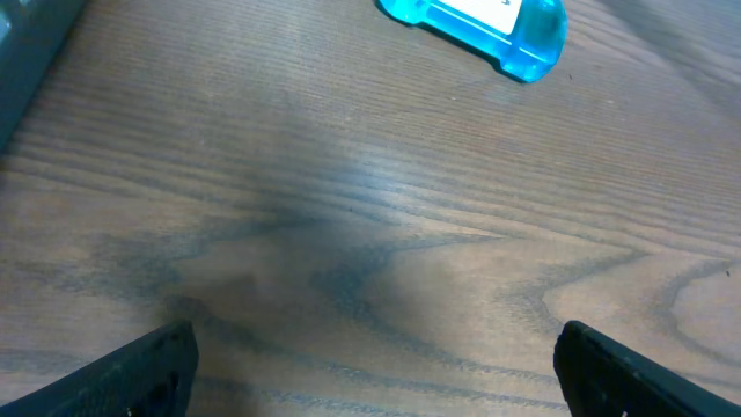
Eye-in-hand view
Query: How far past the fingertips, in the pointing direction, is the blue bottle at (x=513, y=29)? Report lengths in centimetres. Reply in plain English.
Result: Counting only the direction the gripper points, the blue bottle at (x=513, y=29) is ahead of the jaw tips by 20.7 cm.
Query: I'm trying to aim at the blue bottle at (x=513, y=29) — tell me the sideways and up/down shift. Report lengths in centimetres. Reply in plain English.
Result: For the TCP to aim directly at the blue bottle at (x=513, y=29), the required in-plane correction is 9.4 cm to the right and 7.0 cm up.
